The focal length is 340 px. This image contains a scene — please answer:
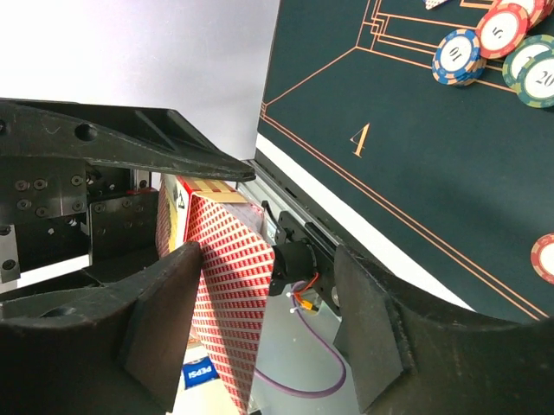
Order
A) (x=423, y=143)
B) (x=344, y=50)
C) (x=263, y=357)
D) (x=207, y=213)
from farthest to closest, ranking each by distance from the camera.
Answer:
(x=263, y=357) > (x=344, y=50) > (x=423, y=143) > (x=207, y=213)

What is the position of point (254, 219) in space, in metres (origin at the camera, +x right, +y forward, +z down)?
(-0.007, 0.123, 0.005)

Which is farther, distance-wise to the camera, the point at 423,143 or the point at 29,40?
the point at 29,40

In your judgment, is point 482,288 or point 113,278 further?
point 482,288

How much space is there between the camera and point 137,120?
0.189 m

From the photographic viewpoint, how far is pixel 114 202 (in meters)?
0.193

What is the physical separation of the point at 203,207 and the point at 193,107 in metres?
0.539

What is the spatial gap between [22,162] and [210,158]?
8.7 centimetres

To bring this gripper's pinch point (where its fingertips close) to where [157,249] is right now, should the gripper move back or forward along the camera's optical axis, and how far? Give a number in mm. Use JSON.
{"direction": "forward", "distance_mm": 64}

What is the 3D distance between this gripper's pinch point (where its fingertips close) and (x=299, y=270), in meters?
0.370

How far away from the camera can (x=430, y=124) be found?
347mm

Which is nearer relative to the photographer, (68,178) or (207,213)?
(207,213)

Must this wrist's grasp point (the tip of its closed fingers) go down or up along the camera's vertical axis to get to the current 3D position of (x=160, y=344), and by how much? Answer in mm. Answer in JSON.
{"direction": "down", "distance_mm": 21}

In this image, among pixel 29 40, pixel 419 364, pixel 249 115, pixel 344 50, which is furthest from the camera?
pixel 249 115

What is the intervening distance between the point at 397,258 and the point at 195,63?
464 mm

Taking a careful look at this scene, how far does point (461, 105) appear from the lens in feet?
1.039

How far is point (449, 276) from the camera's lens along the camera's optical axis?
0.344 metres

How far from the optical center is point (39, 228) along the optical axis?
180mm

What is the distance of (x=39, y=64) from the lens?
49.1 centimetres

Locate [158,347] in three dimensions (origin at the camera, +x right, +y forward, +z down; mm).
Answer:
(-33, 96, 40)

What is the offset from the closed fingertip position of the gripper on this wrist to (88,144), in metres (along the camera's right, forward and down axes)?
(-0.083, 0.006, -0.047)

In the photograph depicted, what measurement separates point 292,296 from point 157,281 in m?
0.536

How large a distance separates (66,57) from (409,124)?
495mm

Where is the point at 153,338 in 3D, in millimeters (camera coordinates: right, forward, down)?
(-33, 91, 36)

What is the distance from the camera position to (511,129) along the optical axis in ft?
0.927

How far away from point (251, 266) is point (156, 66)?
55.5cm

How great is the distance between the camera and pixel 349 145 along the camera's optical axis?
45.4cm
